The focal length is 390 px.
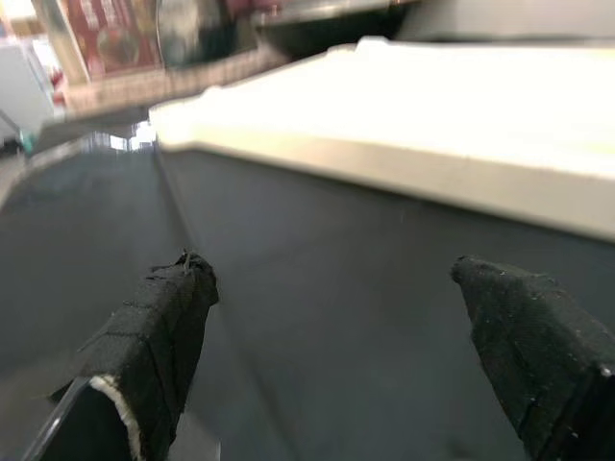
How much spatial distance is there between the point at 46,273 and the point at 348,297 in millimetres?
198

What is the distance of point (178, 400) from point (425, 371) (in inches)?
4.37

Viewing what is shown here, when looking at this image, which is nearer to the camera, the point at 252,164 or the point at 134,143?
the point at 252,164

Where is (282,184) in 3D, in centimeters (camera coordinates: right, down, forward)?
(-2.2, -3.7, 31.7)

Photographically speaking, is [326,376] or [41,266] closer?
[326,376]

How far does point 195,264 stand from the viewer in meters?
0.094

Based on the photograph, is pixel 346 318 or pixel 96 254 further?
pixel 96 254

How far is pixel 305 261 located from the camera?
23.1cm

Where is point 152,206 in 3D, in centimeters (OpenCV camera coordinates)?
(-12.7, -2.0, 31.5)

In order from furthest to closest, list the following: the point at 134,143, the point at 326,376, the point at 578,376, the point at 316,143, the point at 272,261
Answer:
1. the point at 134,143
2. the point at 316,143
3. the point at 272,261
4. the point at 326,376
5. the point at 578,376

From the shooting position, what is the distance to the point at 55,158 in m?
0.452

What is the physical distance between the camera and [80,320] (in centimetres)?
21.1

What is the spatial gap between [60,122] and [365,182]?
0.545m

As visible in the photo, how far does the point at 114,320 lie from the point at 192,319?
1.9 centimetres

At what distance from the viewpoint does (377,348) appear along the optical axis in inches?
6.78

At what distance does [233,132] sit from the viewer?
0.372 metres

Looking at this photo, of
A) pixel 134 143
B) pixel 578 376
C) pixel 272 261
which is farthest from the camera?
pixel 134 143

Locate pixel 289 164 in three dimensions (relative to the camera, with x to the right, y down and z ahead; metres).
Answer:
(-0.019, -0.059, 0.347)

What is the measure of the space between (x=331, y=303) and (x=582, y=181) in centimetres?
15.9

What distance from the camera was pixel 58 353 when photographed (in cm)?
19.2

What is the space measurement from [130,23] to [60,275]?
2.829ft

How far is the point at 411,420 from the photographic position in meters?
0.142

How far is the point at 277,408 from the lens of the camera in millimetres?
153
